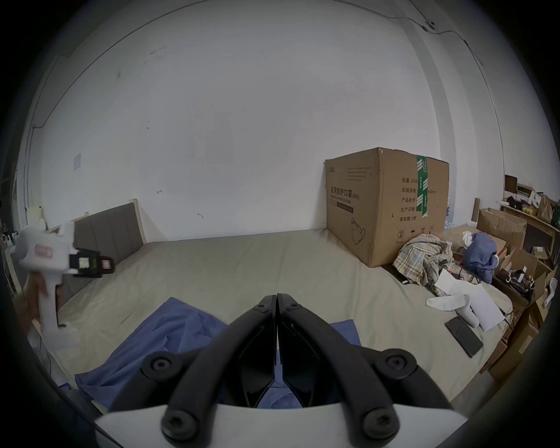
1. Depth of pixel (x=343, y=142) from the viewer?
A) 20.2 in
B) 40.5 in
B
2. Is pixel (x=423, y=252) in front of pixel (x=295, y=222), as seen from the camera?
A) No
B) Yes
B
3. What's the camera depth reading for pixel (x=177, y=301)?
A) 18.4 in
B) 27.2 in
A
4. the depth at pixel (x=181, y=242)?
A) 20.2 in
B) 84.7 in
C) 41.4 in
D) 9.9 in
C
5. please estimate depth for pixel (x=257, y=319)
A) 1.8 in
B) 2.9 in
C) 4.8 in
B
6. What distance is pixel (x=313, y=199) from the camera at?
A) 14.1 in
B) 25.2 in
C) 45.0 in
C
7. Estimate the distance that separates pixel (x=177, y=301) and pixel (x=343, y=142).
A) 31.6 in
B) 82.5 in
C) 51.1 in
C
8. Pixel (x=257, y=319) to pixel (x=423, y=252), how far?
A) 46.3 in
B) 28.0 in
B
